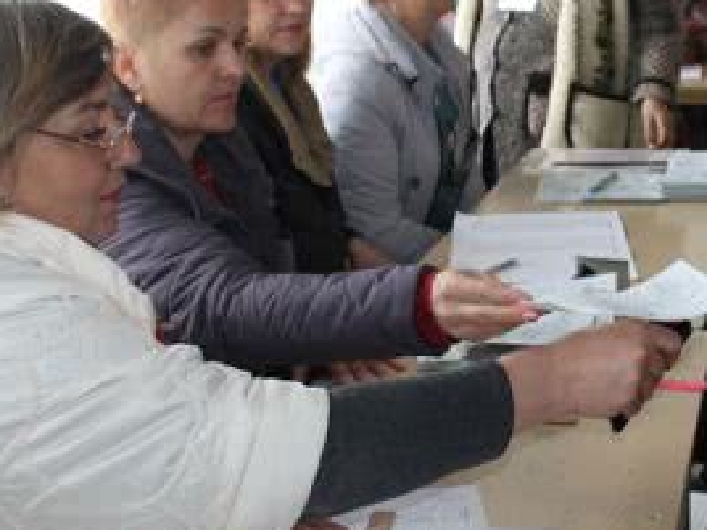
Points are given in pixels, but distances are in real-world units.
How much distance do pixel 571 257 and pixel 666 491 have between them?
102cm

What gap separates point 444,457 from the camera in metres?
1.57

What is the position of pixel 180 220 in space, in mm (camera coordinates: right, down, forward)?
(-261, -69, 2227)

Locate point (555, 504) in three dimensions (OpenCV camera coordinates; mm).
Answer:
(246, 294, 1722)

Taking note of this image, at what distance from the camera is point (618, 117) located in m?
4.31

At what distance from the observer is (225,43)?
2.41 m

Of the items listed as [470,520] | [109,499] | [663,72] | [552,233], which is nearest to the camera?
[109,499]

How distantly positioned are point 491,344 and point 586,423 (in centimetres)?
32

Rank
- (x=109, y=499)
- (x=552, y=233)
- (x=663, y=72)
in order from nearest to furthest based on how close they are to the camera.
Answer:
1. (x=109, y=499)
2. (x=552, y=233)
3. (x=663, y=72)

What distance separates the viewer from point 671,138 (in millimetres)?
4248

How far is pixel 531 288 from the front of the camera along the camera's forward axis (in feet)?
8.13

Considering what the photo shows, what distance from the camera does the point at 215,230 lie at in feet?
7.54

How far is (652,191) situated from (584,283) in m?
0.96

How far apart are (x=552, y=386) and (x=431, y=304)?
0.36 m

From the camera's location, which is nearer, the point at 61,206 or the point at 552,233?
the point at 61,206

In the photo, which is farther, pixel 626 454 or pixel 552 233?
pixel 552 233

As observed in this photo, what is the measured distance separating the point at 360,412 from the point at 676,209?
1.87 metres

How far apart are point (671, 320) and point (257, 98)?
103 cm

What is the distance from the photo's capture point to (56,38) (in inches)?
63.1

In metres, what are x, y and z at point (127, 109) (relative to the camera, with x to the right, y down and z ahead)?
(-0.34, -0.24, 2.23)

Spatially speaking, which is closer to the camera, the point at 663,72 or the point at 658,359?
the point at 658,359

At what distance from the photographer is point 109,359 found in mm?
1447

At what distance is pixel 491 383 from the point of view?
1618 millimetres
